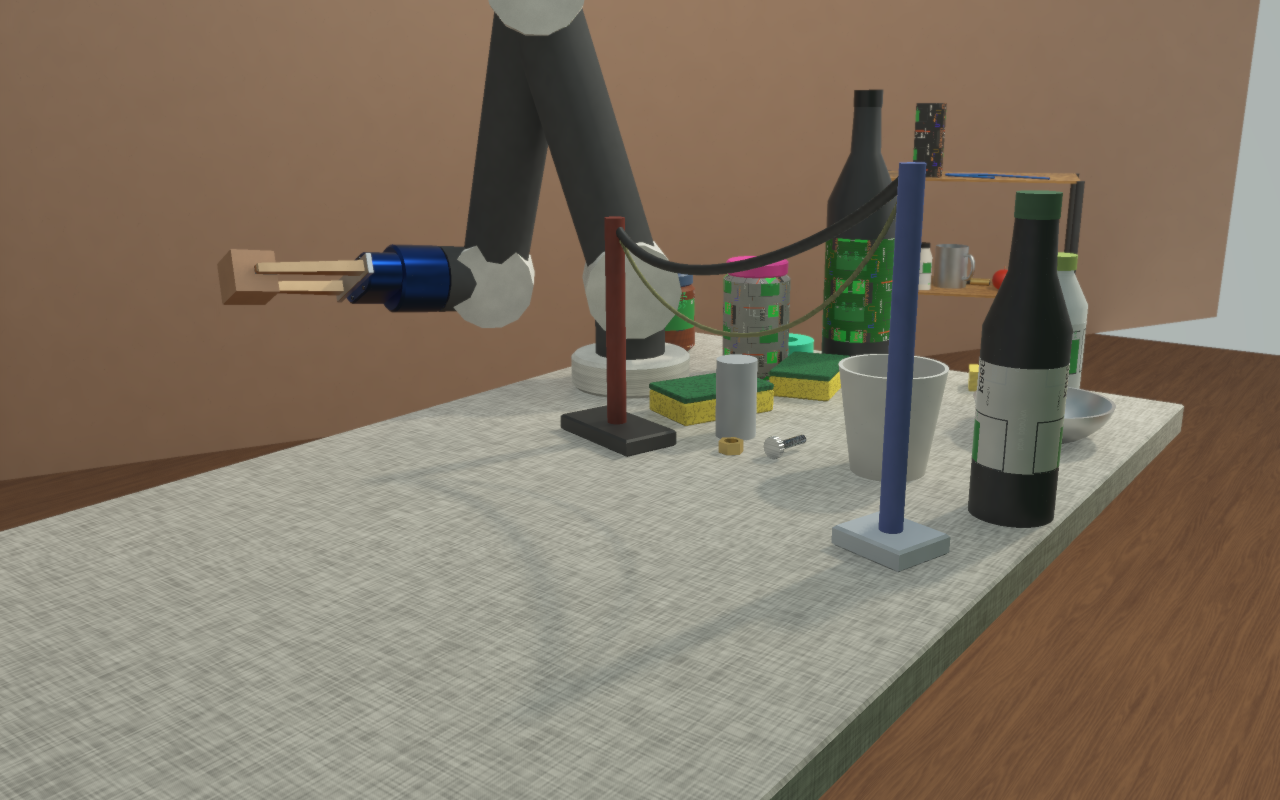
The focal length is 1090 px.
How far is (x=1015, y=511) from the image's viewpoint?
2.514ft

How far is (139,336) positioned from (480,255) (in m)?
2.620

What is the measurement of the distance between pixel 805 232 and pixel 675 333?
3273mm

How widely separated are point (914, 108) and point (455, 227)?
2.029 metres

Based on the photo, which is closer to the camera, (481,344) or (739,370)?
(739,370)

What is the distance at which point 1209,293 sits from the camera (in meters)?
5.642

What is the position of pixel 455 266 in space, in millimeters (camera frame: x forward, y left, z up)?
(1197, 203, 147)

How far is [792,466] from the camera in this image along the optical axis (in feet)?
2.952

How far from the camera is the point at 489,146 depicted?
44.30 inches

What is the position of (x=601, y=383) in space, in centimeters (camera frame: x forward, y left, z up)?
(110.6, 3.9, 1.7)

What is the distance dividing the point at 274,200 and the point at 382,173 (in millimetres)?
361

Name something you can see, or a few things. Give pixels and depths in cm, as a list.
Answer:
- jar [757,312]: 114.7 cm
- nut [730,446]: 92.6 cm

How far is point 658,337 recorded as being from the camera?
1.128 metres

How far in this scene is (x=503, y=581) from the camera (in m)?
0.688

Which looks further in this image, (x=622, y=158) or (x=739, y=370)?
(x=622, y=158)

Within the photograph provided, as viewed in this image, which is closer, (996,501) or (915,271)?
(915,271)

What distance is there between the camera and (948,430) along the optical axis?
0.995 meters

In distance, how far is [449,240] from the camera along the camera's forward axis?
378.9cm
